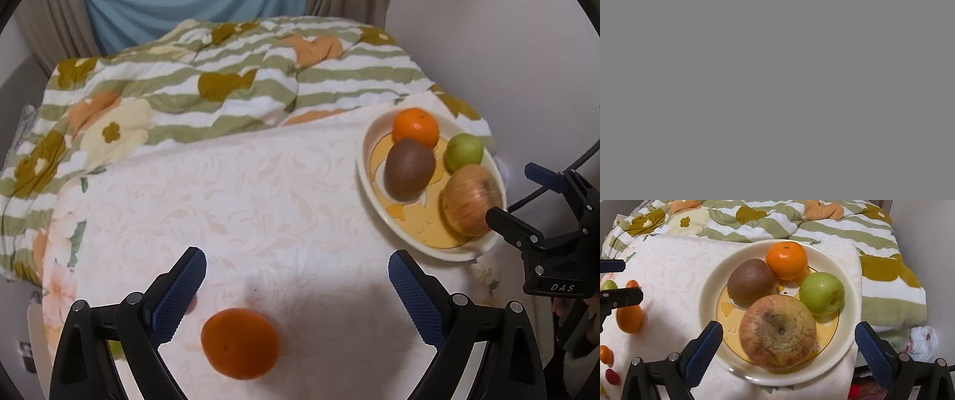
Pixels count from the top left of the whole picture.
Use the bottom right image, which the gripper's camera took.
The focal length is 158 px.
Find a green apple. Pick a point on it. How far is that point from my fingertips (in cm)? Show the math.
Where the fingertips would meet: at (789, 322), depth ≈ 12.9 cm
Green apple: at (821, 293), depth ≈ 16.1 cm
Ahead = object depth - fingertip depth = 16.1 - 12.9 = 3.2 cm
Right of the fingertips ≈ 3.5 cm
Down from the fingertips ≈ -2.1 cm
Straight-line distance = sqrt(ahead^2 + right^2 + down^2) = sqrt(3.2^2 + 3.5^2 + (-2.1)^2) = 5.2 cm
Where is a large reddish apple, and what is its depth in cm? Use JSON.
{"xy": [778, 331], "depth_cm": 11.9}
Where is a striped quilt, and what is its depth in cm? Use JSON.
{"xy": [762, 219], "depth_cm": 56.4}
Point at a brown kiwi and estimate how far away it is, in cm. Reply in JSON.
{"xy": [750, 284], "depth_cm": 17.8}
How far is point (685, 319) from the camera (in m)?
0.187
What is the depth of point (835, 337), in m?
0.166
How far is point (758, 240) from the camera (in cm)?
52.4
